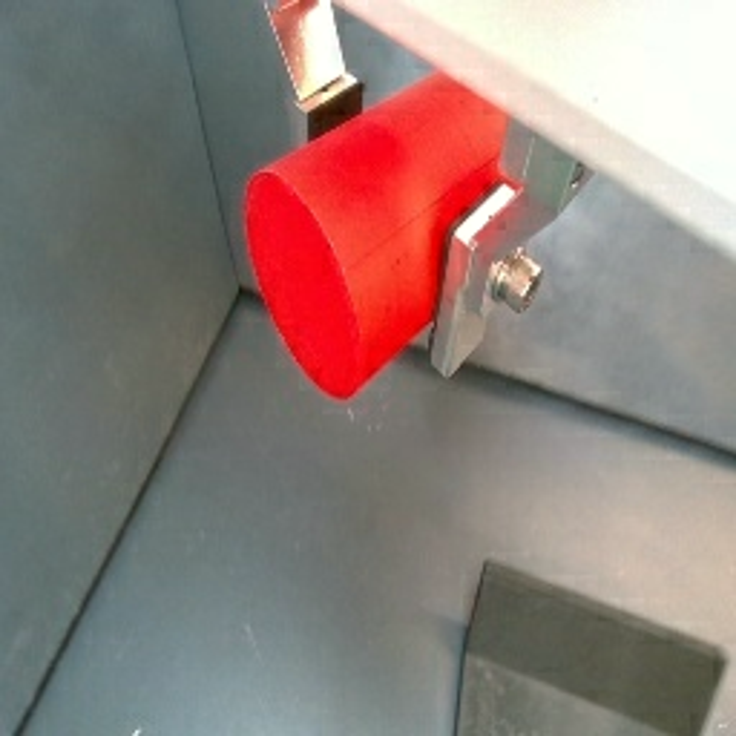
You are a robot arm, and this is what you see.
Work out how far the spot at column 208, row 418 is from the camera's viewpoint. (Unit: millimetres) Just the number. 310
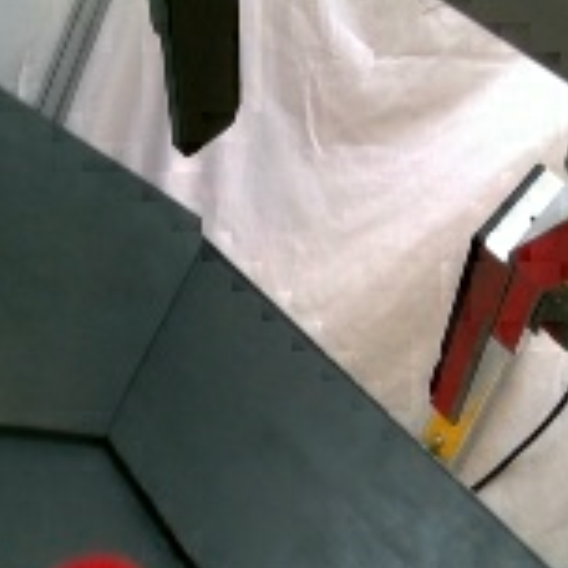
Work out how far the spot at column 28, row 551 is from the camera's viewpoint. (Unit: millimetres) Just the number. 353
